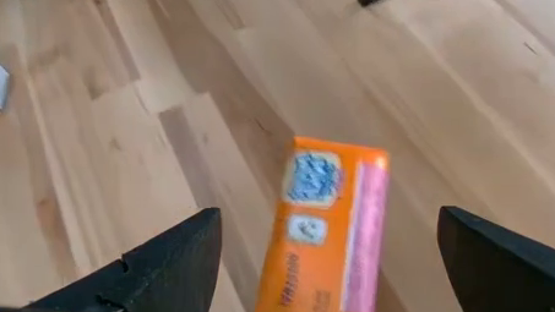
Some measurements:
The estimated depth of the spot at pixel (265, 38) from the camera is 35 cm.
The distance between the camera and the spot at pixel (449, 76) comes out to 32 cm.
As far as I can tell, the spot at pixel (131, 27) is 36 cm from the camera.
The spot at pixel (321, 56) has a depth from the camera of 33 cm.
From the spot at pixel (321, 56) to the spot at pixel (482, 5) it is 16 cm.
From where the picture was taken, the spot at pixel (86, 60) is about 35 cm away.
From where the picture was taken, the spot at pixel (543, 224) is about 26 cm away.
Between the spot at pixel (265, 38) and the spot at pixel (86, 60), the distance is 16 cm.
